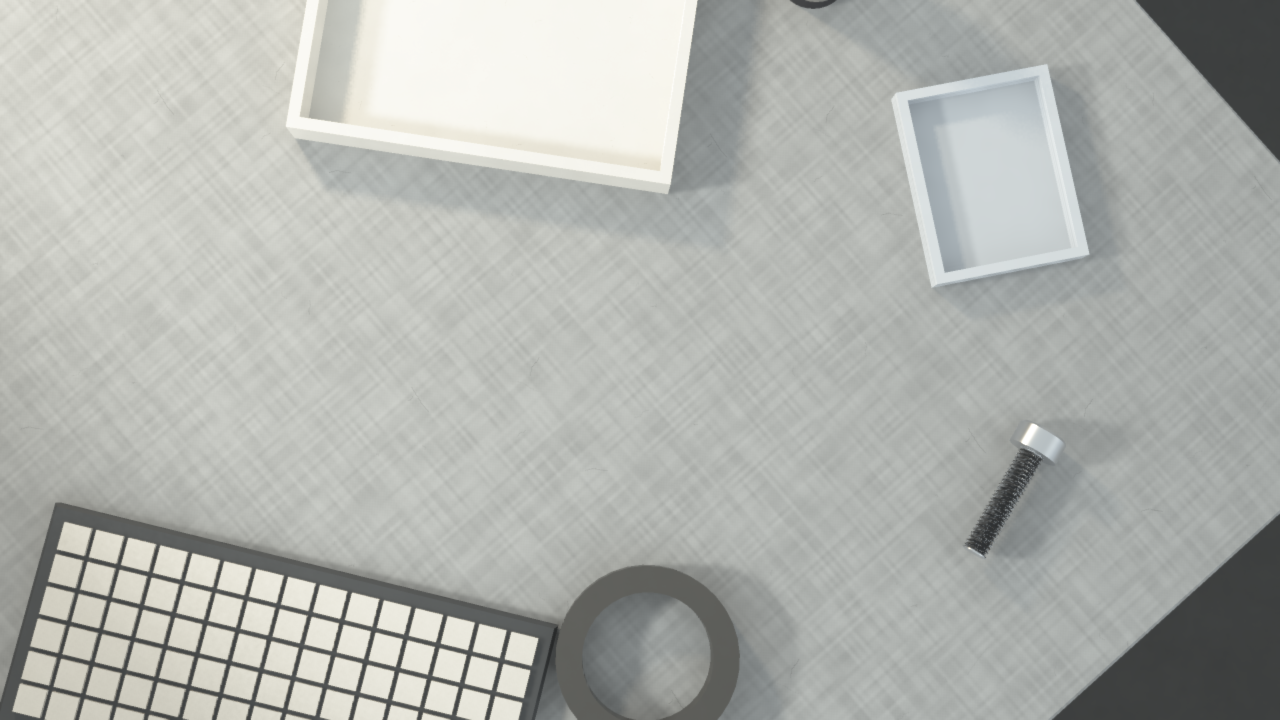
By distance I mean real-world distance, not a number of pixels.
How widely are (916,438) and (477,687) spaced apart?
0.298 m

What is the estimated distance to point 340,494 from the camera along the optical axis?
1036mm

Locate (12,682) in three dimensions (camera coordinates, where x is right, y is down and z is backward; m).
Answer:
(-0.361, 0.185, -1.007)

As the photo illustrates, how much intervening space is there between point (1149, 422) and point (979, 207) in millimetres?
165

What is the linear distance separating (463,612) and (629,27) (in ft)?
1.195

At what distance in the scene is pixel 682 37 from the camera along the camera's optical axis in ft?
3.393

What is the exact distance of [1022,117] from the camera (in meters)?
1.065

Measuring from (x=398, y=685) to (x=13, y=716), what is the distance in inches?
8.69

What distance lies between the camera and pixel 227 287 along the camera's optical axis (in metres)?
1.044

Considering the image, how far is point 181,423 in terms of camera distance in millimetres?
1036

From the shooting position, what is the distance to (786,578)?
3.411ft

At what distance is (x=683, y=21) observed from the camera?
3.395ft

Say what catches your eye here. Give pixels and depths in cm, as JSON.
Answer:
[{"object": "tray", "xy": [989, 175], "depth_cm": 106.2}, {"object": "keyboard", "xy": [251, 637], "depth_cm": 101.0}]

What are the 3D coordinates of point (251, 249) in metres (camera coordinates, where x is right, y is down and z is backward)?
(-0.232, -0.066, -1.047)

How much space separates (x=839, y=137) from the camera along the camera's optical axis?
41.89 inches
